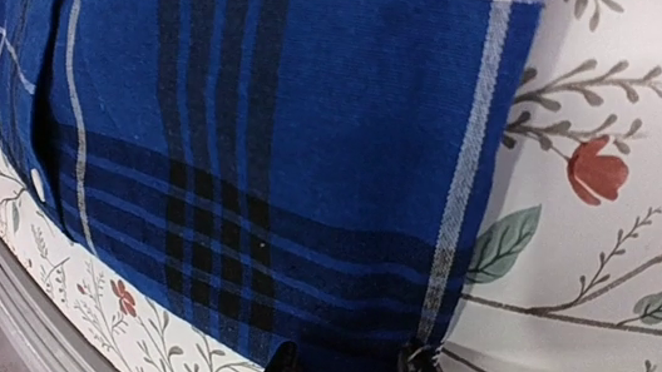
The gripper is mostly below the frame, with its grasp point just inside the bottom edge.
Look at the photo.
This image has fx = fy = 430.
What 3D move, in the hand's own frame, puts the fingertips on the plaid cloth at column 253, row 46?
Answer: 1.8 centimetres to the left, then 6.9 centimetres up, then 1.7 centimetres forward
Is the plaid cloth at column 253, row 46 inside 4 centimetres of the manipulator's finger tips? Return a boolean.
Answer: False
